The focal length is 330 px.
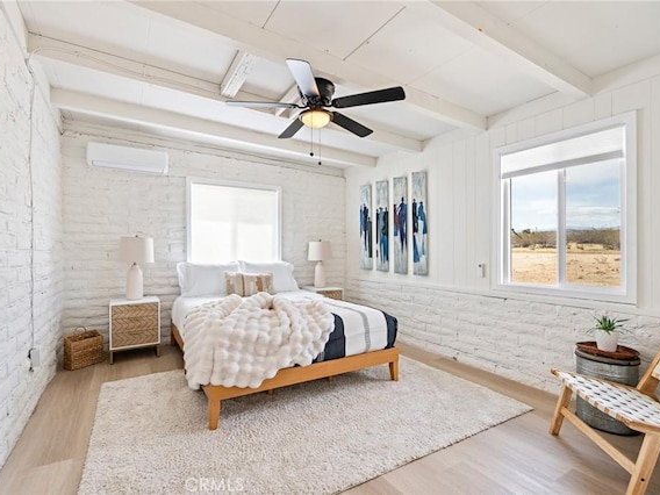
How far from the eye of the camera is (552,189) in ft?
10.0

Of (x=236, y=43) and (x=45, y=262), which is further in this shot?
(x=45, y=262)

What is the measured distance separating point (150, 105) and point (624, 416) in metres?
4.08

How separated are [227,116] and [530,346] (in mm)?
3614

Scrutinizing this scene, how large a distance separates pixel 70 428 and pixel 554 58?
4.14 m

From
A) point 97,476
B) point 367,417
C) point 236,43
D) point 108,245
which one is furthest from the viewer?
point 108,245

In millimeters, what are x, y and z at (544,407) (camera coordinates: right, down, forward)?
(1633, 1219, 2582)

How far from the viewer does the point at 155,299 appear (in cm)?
360

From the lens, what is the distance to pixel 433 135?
3.96m

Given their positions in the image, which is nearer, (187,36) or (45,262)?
(187,36)

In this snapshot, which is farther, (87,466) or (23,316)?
(23,316)

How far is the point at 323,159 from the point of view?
469 centimetres

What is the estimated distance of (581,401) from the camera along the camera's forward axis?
2.37 m

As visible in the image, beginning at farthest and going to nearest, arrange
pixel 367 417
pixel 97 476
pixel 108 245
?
pixel 108 245, pixel 367 417, pixel 97 476

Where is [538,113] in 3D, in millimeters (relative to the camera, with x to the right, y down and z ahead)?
(1871, -1207, 3039)

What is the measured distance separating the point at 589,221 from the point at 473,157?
1231 millimetres

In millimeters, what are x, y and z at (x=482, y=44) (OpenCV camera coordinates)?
(911, -1213, 2013)

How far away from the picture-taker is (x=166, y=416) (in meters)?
2.30

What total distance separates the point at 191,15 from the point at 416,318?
3.67 metres

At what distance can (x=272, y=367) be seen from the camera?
2330 millimetres

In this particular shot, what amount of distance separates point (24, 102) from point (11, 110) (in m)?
0.33

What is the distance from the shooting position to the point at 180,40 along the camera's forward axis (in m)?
2.18

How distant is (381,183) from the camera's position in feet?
15.5
